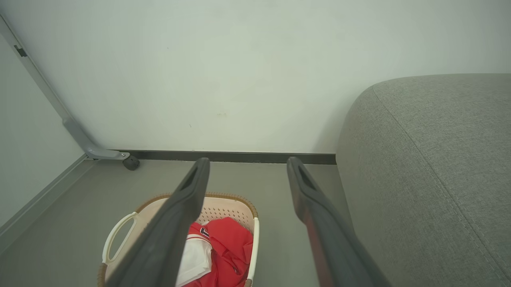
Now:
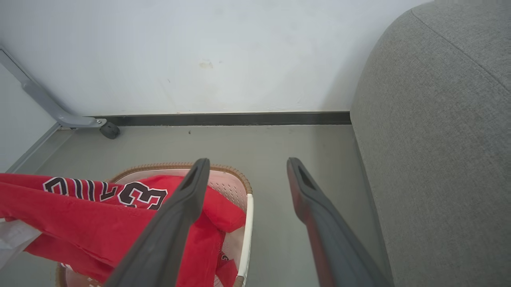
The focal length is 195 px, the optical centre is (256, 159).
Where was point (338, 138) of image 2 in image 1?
[327, 175]
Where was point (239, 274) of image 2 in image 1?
[248, 278]
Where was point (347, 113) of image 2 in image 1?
[333, 155]
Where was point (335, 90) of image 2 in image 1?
[323, 137]
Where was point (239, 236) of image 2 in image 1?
[244, 257]
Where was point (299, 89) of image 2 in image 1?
[295, 135]
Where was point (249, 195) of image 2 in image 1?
[255, 218]
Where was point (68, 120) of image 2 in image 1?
[96, 153]
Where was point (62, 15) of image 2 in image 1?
[111, 72]
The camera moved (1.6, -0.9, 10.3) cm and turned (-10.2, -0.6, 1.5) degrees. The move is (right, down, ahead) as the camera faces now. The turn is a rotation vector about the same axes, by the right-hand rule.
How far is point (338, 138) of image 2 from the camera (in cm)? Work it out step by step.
Match in image 1: (327, 175)
Lens distortion: small
Without the rotation = (327, 175) rotated by (10.2, 0.6, -1.5) degrees = (329, 138)
Shift in x = 329 - 338 = -9 px, too small to triangulate
Depth ≈ 54.2 cm
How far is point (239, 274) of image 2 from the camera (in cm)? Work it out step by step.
Match in image 1: (248, 278)
Lens distortion: small
Without the rotation = (248, 278) rotated by (10.2, 0.6, -1.5) degrees = (253, 235)
Shift in y = 235 - 274 = -39 px
Pixels from centre = 235 - 159 = 76 px
Depth = (focal length × move down - pixels from centre × move ahead) / shift = (195 × (-0.9) - 76 × 10.3) / (-39) = (-175.5 - 782.8) / (-39) = -958.3 / (-39) = 24.6 cm
